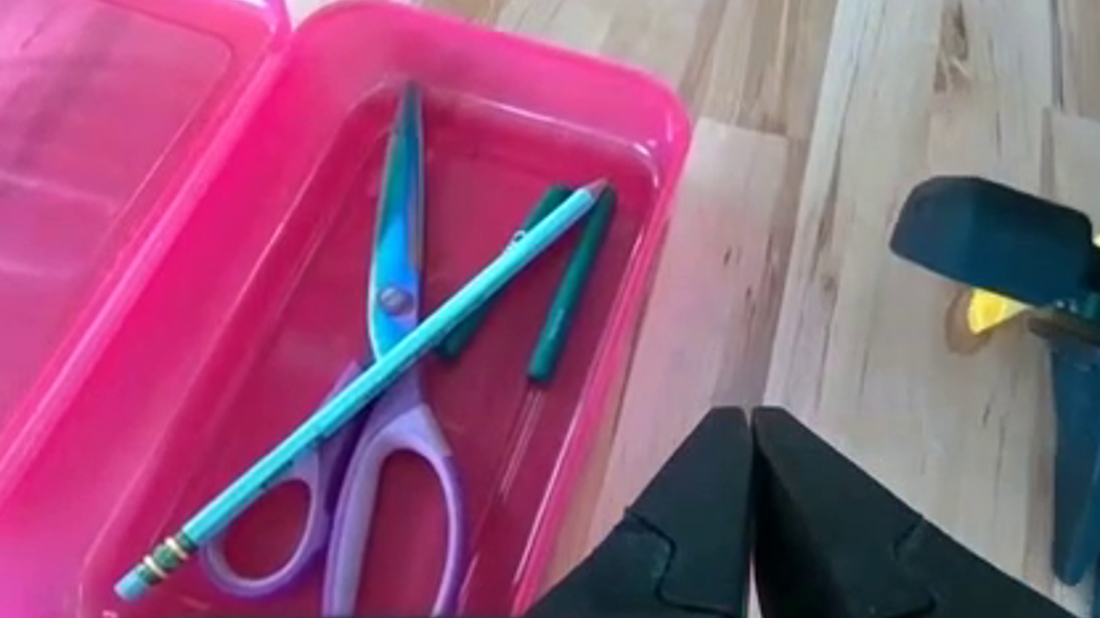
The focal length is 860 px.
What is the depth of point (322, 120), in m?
0.324
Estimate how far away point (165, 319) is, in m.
0.280
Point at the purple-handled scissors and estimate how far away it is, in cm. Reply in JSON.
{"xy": [335, 470], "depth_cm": 26.2}
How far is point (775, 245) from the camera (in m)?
0.316
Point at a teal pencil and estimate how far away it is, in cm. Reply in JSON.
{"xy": [528, 245], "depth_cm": 29.4}
